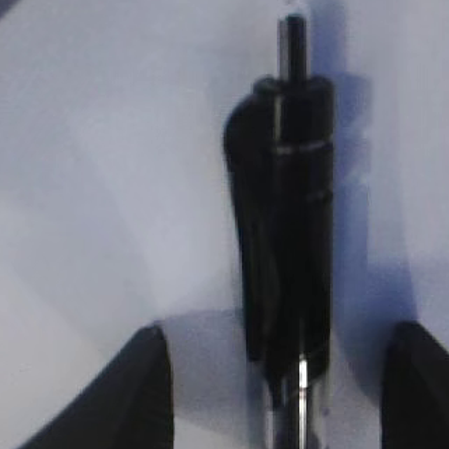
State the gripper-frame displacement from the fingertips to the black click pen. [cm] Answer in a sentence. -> Move 0.2 cm right, 1.4 cm up and 1.1 cm back.
